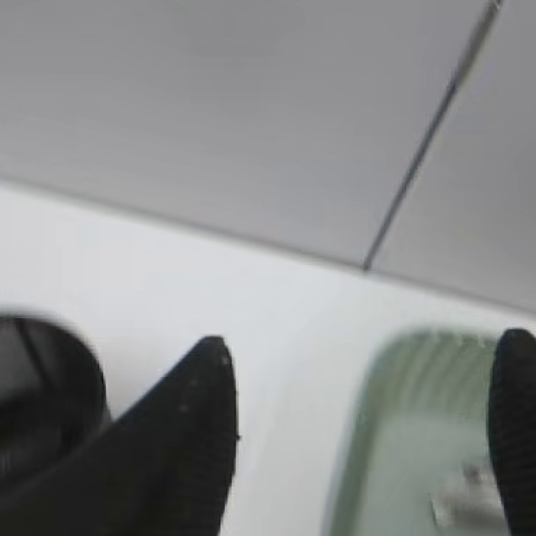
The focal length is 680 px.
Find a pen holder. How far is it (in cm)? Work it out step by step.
Pixel: (6, 401)
Edges: (14, 314), (14, 483)
Apparent size = 483 - 314 = 169 px
True size ≈ 7.2 cm
Distance = focal length * true size / apparent size = 680 * 7.2 / 169 = 29.0 cm
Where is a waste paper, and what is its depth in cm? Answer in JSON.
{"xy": [469, 499], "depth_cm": 33.7}
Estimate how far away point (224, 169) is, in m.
0.374
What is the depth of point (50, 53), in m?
0.320
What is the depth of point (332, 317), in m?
0.384
